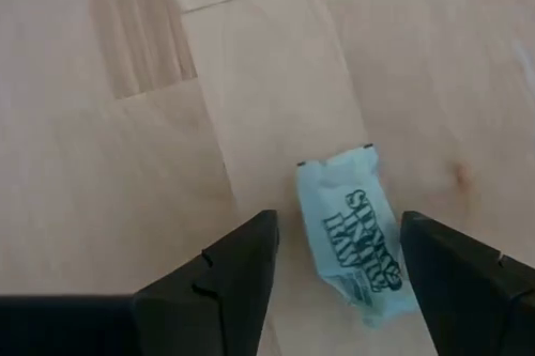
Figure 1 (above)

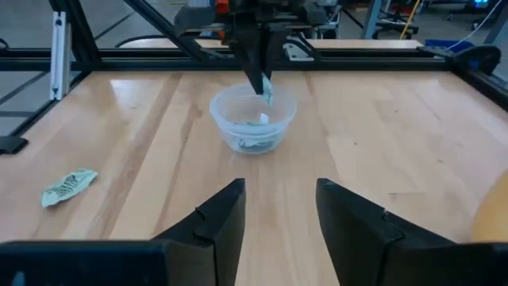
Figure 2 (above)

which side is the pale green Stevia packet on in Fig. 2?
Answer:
left
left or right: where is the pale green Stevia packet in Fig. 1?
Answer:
right
